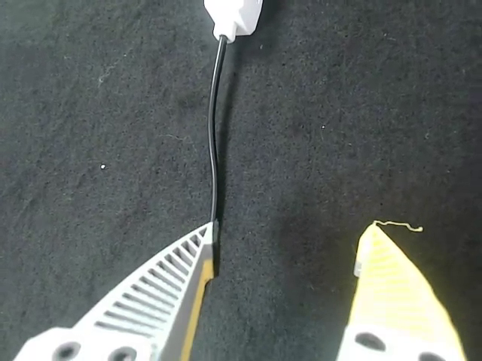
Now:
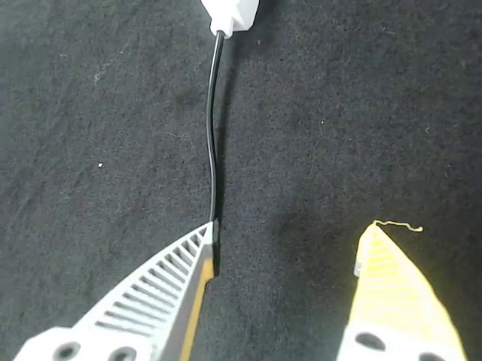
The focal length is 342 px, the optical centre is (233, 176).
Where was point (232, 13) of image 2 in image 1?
[234, 17]
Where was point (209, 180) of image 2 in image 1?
[210, 183]
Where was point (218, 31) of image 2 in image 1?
[220, 36]
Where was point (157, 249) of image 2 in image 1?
[158, 250]
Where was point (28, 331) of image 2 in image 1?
[29, 331]
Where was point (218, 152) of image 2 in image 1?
[219, 155]
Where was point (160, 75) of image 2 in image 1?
[162, 78]
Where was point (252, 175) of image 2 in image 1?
[253, 178]
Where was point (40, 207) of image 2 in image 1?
[42, 208]
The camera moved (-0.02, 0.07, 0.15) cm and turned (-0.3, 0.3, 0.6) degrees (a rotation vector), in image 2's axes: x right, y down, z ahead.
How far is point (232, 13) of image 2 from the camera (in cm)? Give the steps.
Match in image 1: (234, 17)
Lens distortion: small
Corrected for the turn = (234, 17) rotated by (0.3, -0.3, -0.6) degrees = (231, 15)
Parallax in y = 15 - 13 = 2 px, too small to triangulate
Estimated depth ~ 16.2 cm
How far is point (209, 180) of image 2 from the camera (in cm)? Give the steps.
Match in image 1: (210, 183)
Lens distortion: small
Corrected for the turn = (210, 183) rotated by (0.3, -0.3, -0.6) degrees = (208, 181)
Parallax in x = 208 - 209 = -1 px, too small to triangulate
Estimated depth ~ 17.3 cm
